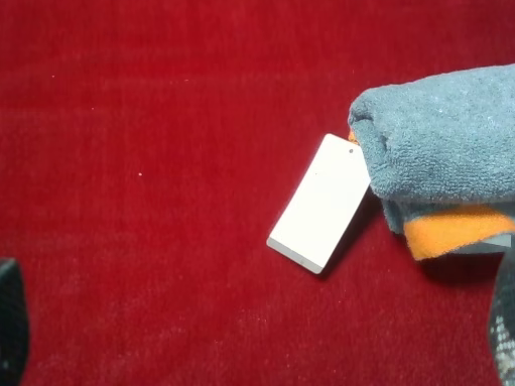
What's the span of the tag near <310, 227> along its longest direction?
Answer: ~3.1 inches.
More than 2.7 inches wide: is that true of the tag near <310, 227>?
Answer: No.
Identify the one closer to the camera: the towel near <459, 144> or the tag near <310, 227>.
Answer: The towel.
